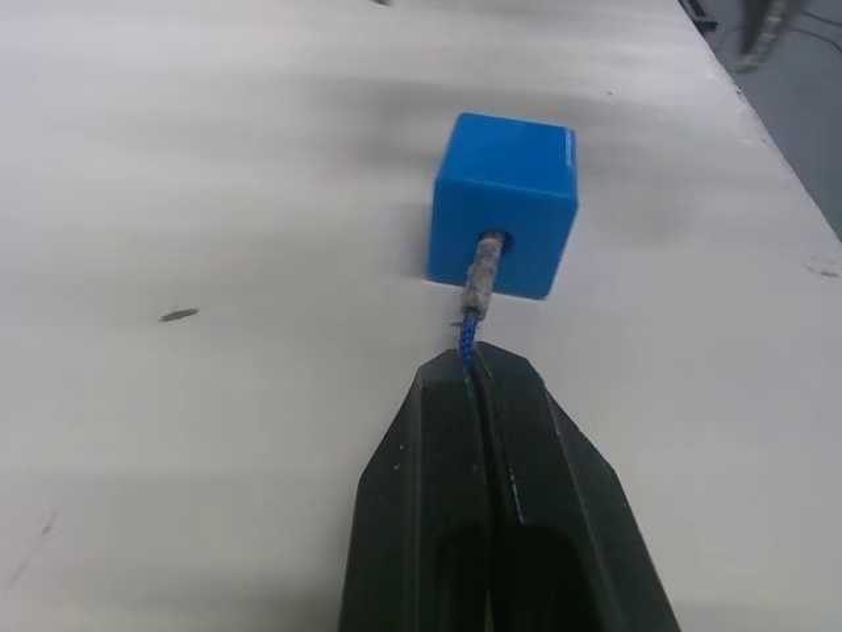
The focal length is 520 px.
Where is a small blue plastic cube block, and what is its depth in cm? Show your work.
Location: (507, 174)
Edges: (434, 193), (573, 217)
Span in pixels = √((573 - 434)² + (217 - 193)²) = 141 px
Physical span ≈ 2.9 cm
Depth = focal length · physical span / span in pixels = 520 · 2.9 / 141 = 10.7 cm
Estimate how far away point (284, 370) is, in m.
0.103
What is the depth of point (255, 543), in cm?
8.2
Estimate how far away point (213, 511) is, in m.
0.085
